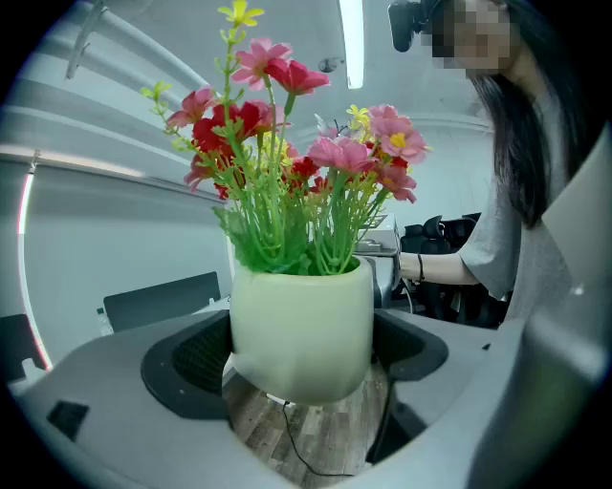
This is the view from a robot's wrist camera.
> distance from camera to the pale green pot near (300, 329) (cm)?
That's 5.8 cm.
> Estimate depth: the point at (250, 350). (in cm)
Close to 6.4 cm.
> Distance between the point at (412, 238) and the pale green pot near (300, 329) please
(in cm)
It comes to 171.9 cm.
